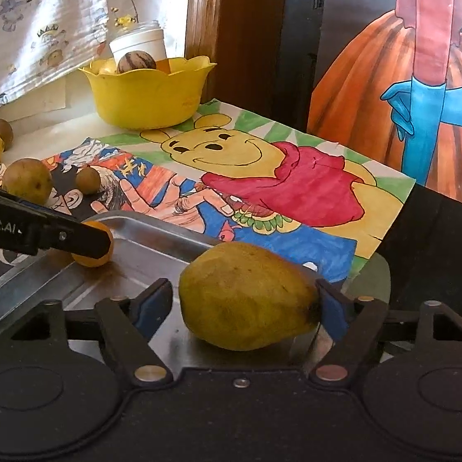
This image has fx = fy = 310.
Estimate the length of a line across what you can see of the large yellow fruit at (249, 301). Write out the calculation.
Real size ≈ 4.6 cm
Opposite edges: (241, 242), (256, 348)
Size in pixels = √((256 - 241)² + (348 - 242)²) = 107 px
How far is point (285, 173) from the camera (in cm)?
36.0
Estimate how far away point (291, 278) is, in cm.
12.1
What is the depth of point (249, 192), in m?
0.309
